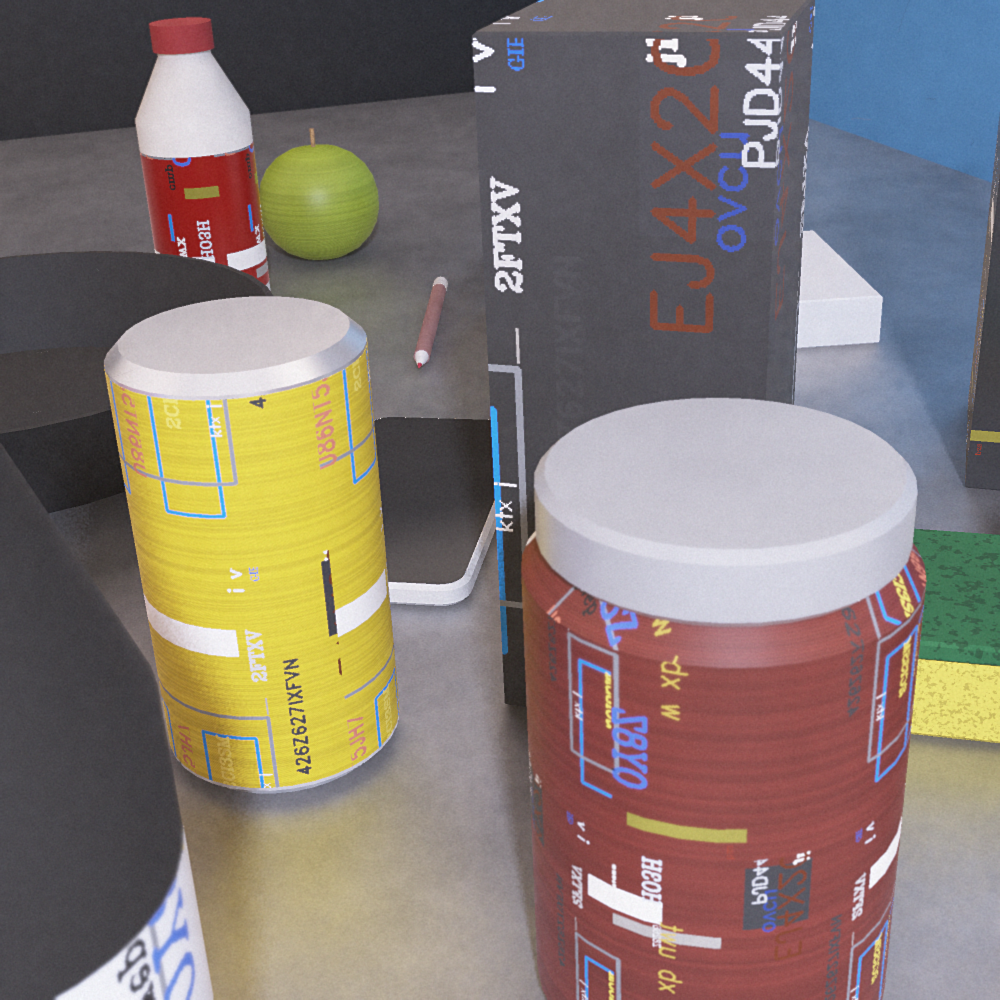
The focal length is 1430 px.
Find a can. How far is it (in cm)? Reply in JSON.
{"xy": [259, 537], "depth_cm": 35.0}
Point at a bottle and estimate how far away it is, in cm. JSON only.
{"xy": [199, 154], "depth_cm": 70.3}
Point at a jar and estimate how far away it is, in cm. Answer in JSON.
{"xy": [719, 702], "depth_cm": 24.4}
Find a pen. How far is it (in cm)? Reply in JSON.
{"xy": [430, 322], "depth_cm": 71.2}
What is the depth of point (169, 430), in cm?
33.9
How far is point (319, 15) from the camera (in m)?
1.24
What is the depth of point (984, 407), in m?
0.52
